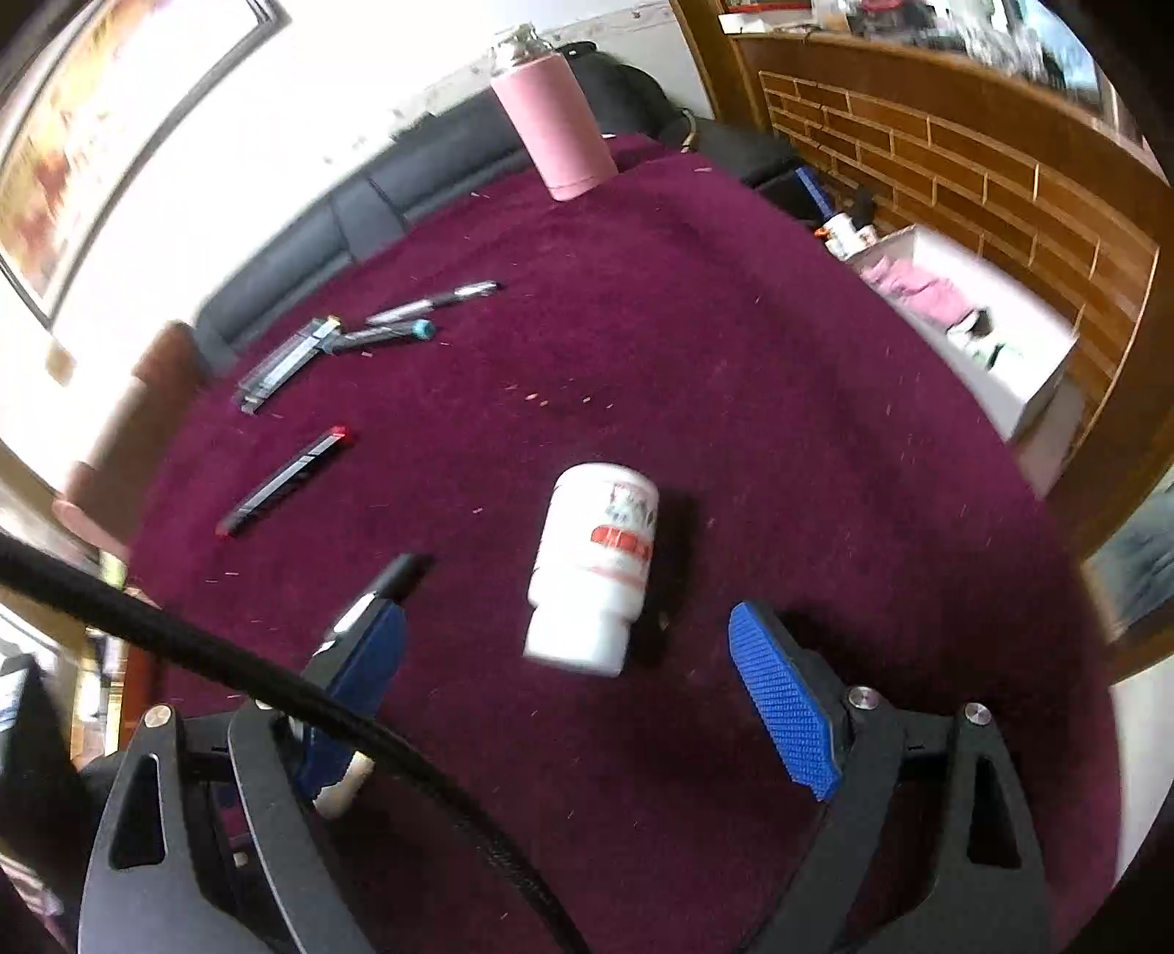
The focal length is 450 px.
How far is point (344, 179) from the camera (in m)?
1.102
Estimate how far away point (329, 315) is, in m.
0.470
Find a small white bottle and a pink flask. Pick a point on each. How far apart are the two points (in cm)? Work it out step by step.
Small white bottle: at (588, 581), depth ≈ 13.3 cm
Pink flask: at (552, 144), depth ≈ 31.7 cm
Gap across the image ≈ 32.7 cm
Depth gap = 31.7 − 13.3 = 18.4 cm
Distance = √(gap across the image² + depth gap²) = √(32.7² + 18.4²) = 37.5 cm
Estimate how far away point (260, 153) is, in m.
1.002
